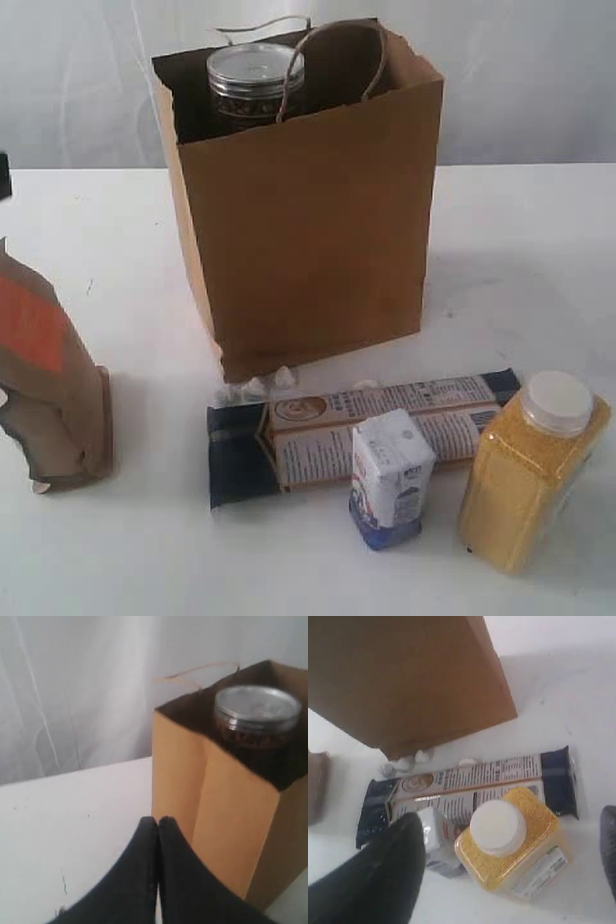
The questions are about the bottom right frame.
You're looking through the wrist camera. How would you move to aim straight at the yellow-grain bottle located at (512,859) (mm)? Just the number. Count right and down as positive.
=> [6, 95]
distance from camera to the yellow-grain bottle located at (512,859) (mm)? Just the number.
=> 254
